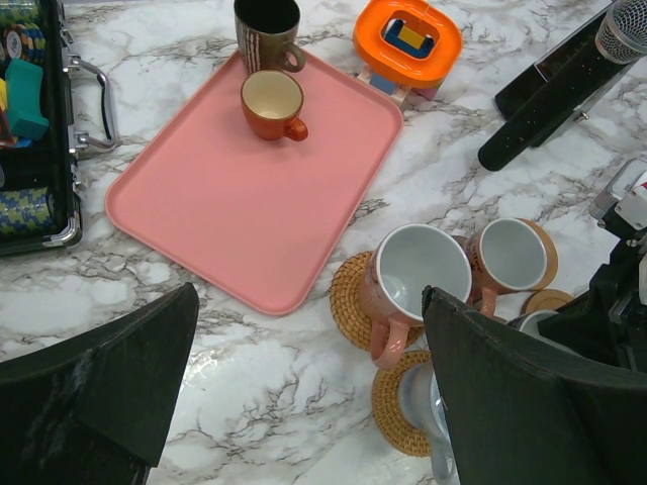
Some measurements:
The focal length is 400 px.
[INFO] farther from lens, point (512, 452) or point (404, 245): point (404, 245)
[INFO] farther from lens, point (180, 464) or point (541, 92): point (541, 92)
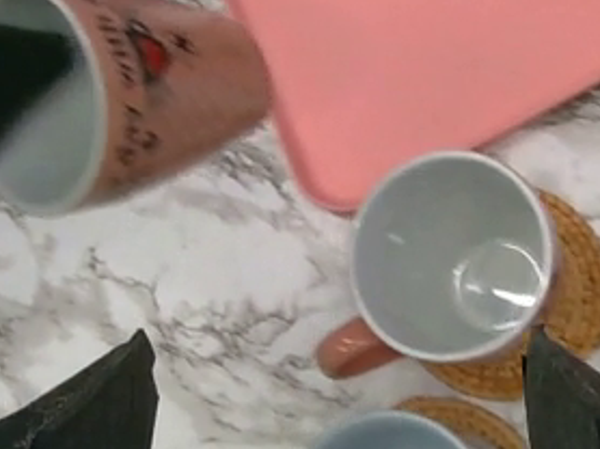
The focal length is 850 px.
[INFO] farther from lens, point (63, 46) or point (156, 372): point (156, 372)
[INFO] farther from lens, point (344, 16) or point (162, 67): point (344, 16)
